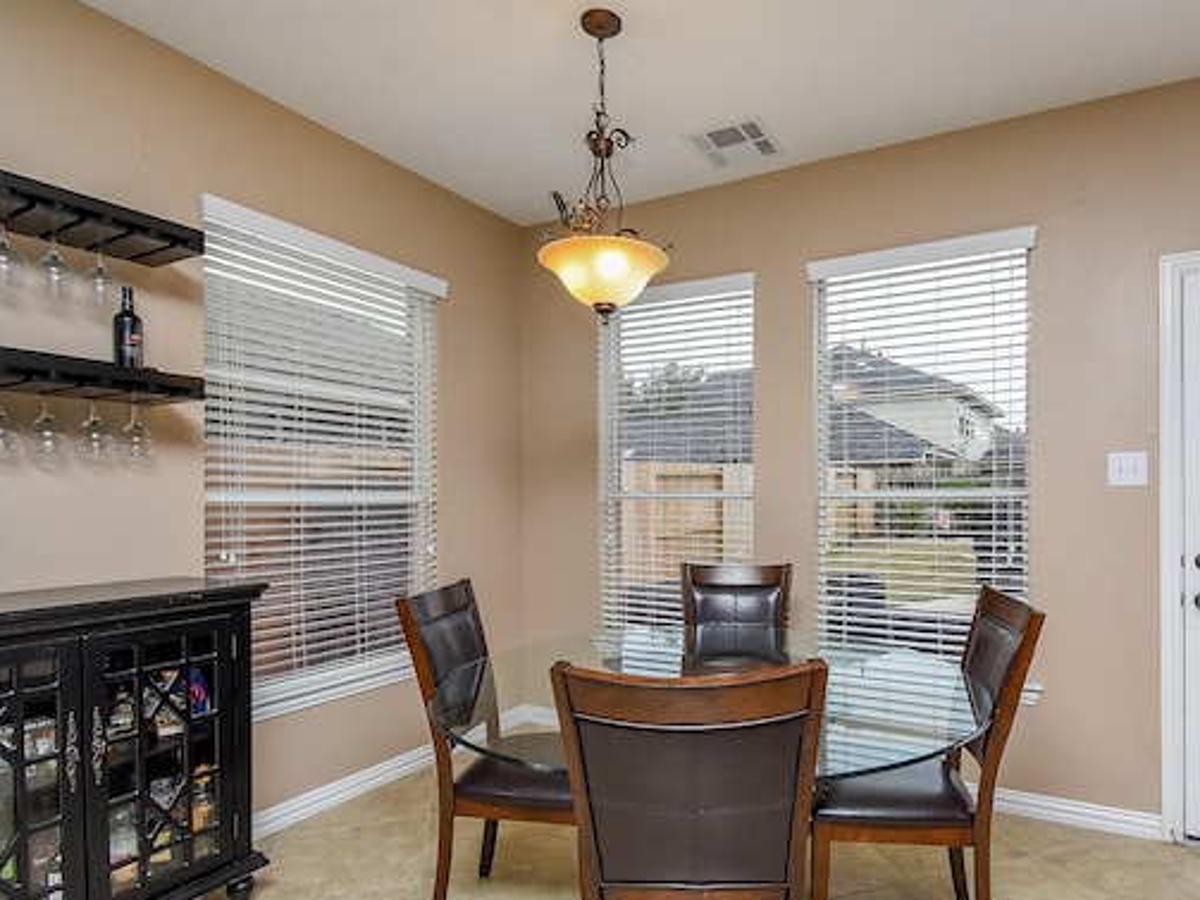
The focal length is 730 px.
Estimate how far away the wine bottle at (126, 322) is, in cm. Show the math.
Edges: (128, 285), (128, 368)
Physical span ~ 25.3 cm
Span in the image = 368 - 285 = 83 px
Depth = focal length * physical span / span in the image = 730 * 25.3 / 83 = 222.5 cm
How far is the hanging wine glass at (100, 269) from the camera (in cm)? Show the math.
Edges: (98, 227), (113, 292)
Physical span ~ 21.2 cm
Span in the image = sqrt((113 - 98)**2 + (292 - 227)**2) = 67 px
Depth = focal length * physical span / span in the image = 730 * 21.2 / 67 = 231.0 cm
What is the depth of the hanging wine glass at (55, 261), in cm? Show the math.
Edges: (49, 235), (68, 291)
Physical span ~ 17.8 cm
Span in the image = sqrt((68 - 49)**2 + (291 - 235)**2) = 59 px
Depth = focal length * physical span / span in the image = 730 * 17.8 / 59 = 220.2 cm
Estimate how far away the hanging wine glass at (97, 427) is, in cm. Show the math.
Edges: (95, 402), (92, 460)
Physical span ~ 18.2 cm
Span in the image = sqrt((95 - 92)**2 + (460 - 402)**2) = 58 px
Depth = focal length * physical span / span in the image = 730 * 18.2 / 58 = 229.1 cm
